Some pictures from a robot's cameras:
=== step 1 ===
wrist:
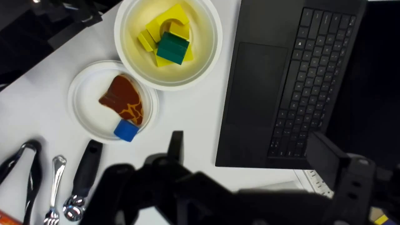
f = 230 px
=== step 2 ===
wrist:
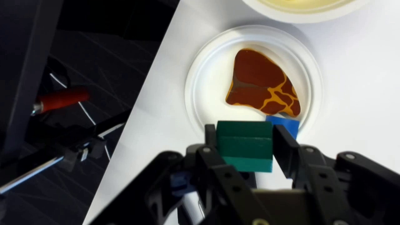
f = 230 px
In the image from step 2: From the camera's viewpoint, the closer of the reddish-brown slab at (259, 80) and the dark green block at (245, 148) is the dark green block.
